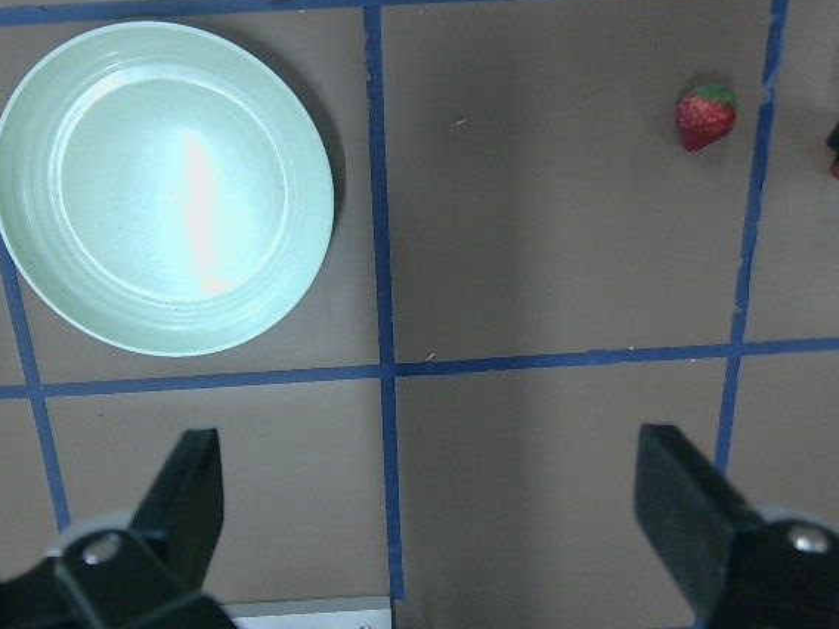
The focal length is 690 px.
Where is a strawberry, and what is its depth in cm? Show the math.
Position in the image: (706, 115)
Edges: (694, 92), (717, 138)
Apparent size = √((717 − 694)² + (138 − 92)²) = 51 px
True size ≈ 3.0 cm
Depth = focal length × true size ÷ apparent size = 690 × 3.0 ÷ 51 = 40.6 cm
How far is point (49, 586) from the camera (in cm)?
9.7
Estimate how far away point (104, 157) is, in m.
0.411
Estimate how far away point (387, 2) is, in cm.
39.6
